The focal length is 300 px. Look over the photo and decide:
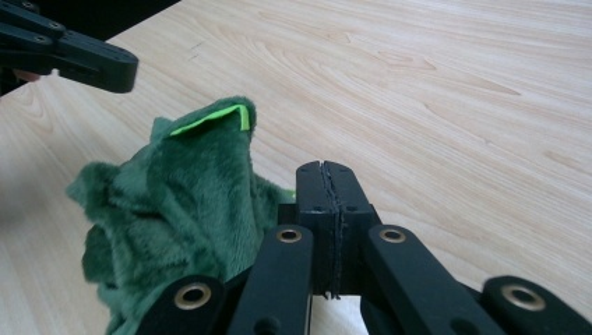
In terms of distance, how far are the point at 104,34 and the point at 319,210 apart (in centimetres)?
58.5

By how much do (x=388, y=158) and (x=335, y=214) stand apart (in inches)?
6.37

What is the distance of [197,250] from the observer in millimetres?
131

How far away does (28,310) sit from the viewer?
197 millimetres

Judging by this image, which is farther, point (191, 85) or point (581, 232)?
point (191, 85)

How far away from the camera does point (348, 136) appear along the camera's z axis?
24.8 cm

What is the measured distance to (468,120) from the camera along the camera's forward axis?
23.7 cm

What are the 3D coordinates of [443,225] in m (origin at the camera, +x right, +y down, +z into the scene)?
(0.092, 0.036, 0.188)

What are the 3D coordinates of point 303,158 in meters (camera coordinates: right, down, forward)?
(0.006, -0.007, 0.240)

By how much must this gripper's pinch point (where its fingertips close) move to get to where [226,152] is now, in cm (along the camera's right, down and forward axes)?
(-3.6, -1.2, 0.8)

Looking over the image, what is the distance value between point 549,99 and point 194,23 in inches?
16.57

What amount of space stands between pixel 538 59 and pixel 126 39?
1.620 feet

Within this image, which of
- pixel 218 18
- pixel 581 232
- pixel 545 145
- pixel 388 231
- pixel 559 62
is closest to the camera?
pixel 388 231

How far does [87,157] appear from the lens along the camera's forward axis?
0.28 metres

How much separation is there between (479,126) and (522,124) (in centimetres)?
3.0

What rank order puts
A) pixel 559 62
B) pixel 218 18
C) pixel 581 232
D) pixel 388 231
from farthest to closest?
1. pixel 218 18
2. pixel 559 62
3. pixel 581 232
4. pixel 388 231

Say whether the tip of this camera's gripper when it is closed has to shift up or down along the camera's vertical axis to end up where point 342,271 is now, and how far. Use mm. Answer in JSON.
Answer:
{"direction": "down", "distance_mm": 20}

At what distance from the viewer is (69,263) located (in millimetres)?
214

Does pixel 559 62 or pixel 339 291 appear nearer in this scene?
pixel 339 291

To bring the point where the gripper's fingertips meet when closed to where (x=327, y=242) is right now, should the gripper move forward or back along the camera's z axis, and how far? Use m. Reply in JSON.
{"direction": "back", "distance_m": 0.034}

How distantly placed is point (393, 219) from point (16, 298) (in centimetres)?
25.7

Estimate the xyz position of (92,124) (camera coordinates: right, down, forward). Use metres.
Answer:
(-0.212, -0.044, 0.315)

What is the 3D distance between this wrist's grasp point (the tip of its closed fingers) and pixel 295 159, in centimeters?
12.9

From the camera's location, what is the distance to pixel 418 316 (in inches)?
1.87

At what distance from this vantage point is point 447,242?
0.594 feet

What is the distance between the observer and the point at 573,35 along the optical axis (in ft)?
0.92

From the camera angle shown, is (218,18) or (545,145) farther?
(218,18)
